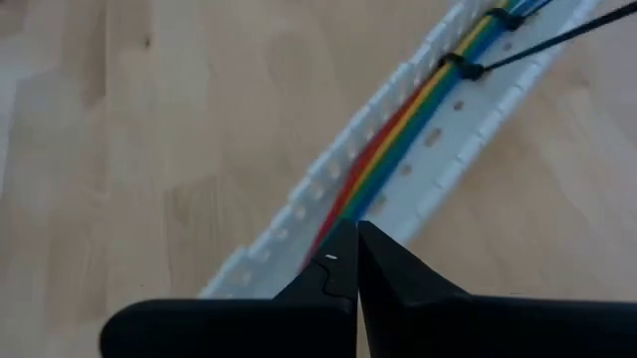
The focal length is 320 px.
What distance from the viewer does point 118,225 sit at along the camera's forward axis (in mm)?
210

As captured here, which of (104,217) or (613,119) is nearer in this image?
(613,119)

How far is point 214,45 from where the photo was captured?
0.24m

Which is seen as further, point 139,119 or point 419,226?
point 139,119

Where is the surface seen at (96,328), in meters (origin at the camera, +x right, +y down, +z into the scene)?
(-0.133, 0.088, 0.190)

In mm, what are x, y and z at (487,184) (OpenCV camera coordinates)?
(90, 2, 175)

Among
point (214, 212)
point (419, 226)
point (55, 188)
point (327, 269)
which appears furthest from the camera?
point (55, 188)

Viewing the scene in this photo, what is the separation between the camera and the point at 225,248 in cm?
19.1

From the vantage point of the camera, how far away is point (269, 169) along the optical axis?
202 mm

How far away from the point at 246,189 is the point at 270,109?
56 mm

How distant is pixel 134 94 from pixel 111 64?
0.04 metres

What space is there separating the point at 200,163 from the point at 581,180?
8.65 inches

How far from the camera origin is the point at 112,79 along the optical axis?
0.25 m

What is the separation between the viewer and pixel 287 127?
0.21 meters

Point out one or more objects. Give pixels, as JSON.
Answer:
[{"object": "cables", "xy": [399, 139]}]

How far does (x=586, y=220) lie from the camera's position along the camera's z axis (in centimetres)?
16.1

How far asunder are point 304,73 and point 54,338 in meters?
0.23

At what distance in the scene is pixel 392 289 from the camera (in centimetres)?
6.3
